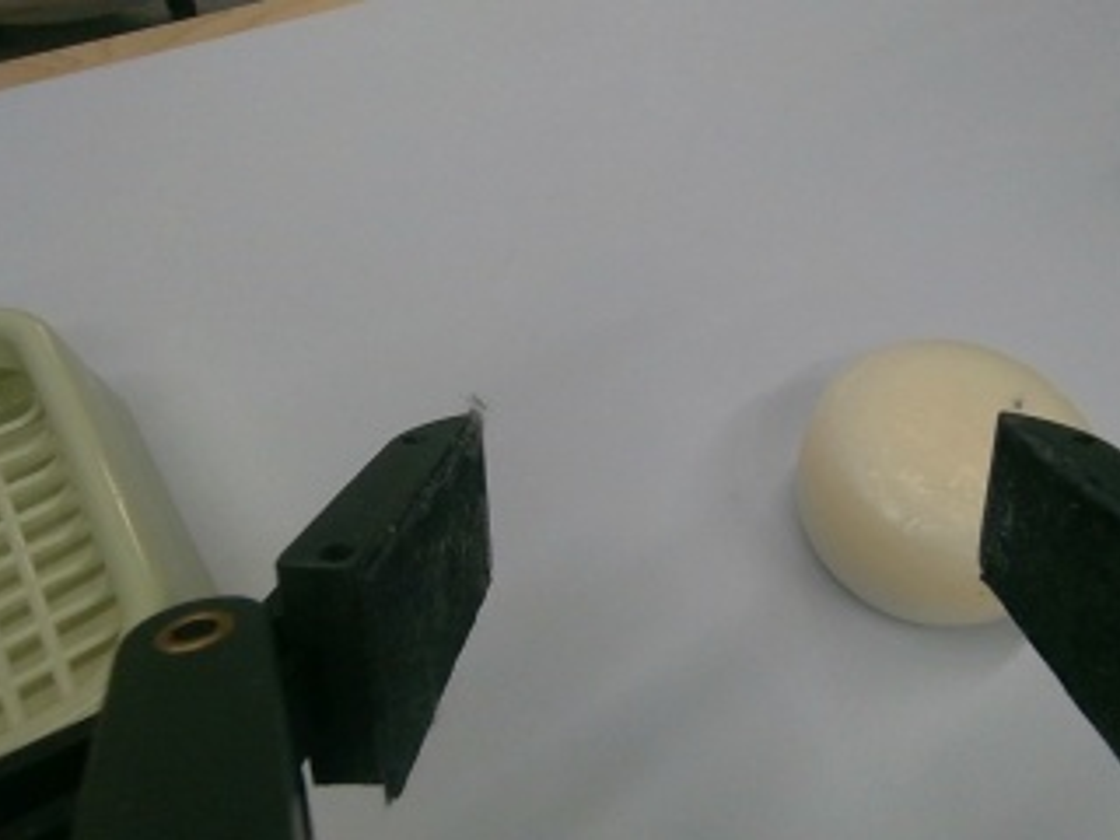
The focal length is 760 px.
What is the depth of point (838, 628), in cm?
17.6
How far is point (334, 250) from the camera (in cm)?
25.1
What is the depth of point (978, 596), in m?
0.160
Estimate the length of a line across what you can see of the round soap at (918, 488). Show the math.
Physical size ~ 6.8 cm
Edge pixels: (869, 605), (979, 347)
Size in pixels = sqrt((979 - 869)**2 + (605 - 347)**2) = 280 px
